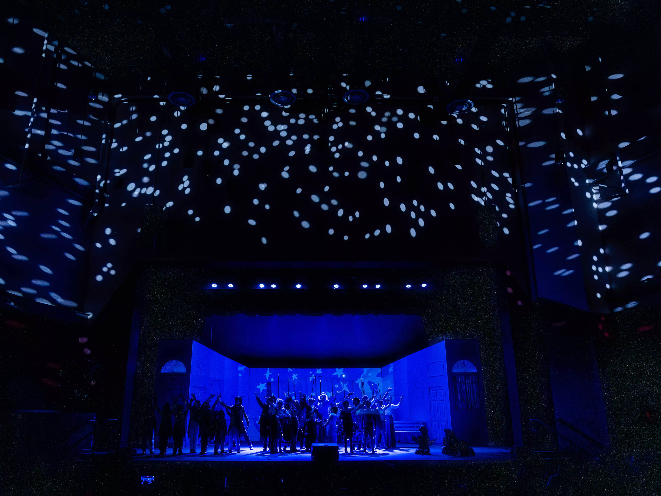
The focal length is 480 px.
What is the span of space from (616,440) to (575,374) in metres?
1.20

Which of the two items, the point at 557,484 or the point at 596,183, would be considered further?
the point at 596,183

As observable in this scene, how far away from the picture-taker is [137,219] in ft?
33.6

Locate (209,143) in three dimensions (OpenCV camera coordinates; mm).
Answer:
(-2683, -2306, 10613)

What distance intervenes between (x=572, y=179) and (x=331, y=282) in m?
5.21

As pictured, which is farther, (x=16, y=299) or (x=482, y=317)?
(x=482, y=317)

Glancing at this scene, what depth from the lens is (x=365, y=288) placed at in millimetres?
10071

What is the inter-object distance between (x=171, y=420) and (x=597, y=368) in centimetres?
791

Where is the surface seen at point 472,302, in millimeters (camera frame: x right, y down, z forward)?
(3155, 1218, 10630)

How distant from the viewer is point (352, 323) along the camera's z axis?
37.1 ft

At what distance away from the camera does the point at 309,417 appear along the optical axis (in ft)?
30.3

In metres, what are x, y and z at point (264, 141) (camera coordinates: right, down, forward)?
(-1.47, -2.37, 10.60)

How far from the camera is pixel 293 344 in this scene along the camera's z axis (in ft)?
38.9

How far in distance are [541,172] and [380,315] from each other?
459 centimetres

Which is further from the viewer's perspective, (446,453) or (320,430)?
(320,430)

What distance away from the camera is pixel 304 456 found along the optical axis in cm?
799

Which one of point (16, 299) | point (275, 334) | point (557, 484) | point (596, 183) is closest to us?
point (557, 484)

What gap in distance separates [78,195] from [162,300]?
2.79m

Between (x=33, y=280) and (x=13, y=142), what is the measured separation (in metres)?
2.47

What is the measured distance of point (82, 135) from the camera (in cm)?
1031

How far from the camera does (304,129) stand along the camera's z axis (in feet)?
35.2

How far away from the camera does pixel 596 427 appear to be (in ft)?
27.4

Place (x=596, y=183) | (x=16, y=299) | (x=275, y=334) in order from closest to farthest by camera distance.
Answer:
(x=16, y=299), (x=596, y=183), (x=275, y=334)
